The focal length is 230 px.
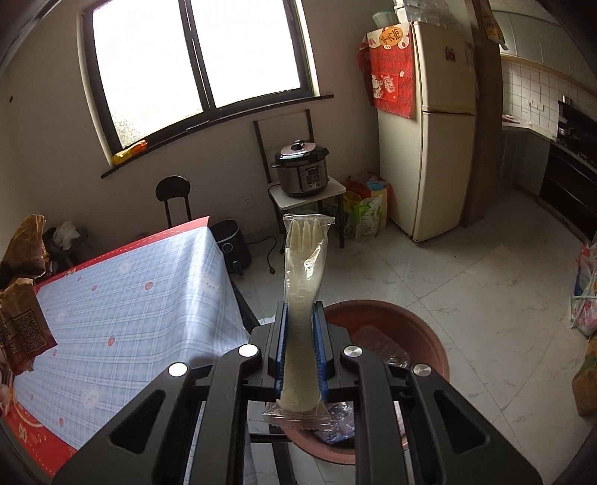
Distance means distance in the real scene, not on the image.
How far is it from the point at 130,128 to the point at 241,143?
79.0 cm

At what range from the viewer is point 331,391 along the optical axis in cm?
6.2

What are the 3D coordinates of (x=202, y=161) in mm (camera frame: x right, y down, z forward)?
(-578, -536, 1258)

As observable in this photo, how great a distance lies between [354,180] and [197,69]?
1358 mm

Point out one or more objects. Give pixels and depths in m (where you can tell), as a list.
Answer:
- clear wrapper [303,283]
- terracotta-coloured tub [422,329]: 0.300 m

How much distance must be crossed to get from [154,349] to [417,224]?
1.453 meters

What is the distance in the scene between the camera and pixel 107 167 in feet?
3.366

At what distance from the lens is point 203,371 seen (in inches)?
2.73

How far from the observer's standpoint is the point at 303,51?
43.73 inches

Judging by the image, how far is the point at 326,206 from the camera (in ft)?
5.208

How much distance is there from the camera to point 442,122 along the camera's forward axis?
2.923 feet

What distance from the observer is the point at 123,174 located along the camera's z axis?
3.571 feet

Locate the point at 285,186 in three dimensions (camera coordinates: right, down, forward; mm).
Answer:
(-61, -337, 1215)

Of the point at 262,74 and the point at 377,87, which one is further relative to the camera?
the point at 262,74

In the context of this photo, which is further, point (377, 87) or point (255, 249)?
point (255, 249)

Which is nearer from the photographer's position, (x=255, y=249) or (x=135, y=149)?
(x=135, y=149)

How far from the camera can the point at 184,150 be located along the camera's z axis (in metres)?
1.177

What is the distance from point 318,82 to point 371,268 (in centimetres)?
122.9
